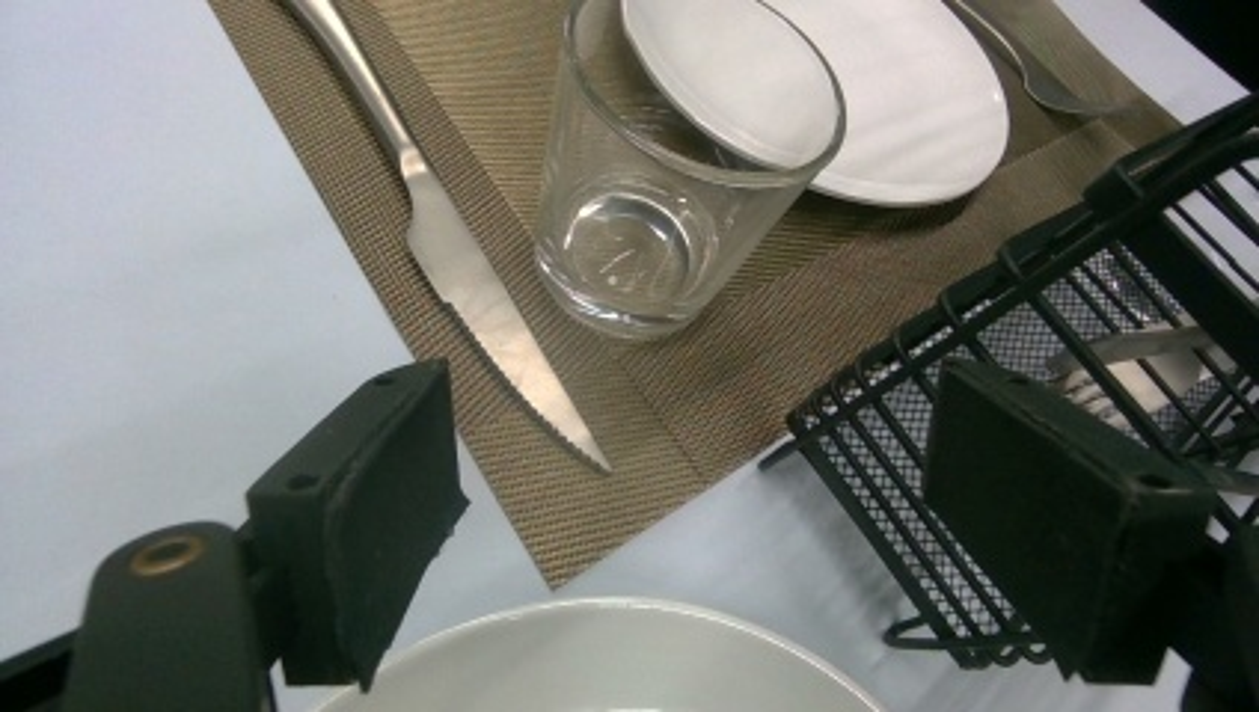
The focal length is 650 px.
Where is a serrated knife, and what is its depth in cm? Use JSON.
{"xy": [476, 280], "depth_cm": 20.7}
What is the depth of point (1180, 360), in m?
0.196
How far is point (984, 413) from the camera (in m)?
0.086
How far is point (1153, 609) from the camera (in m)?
0.066
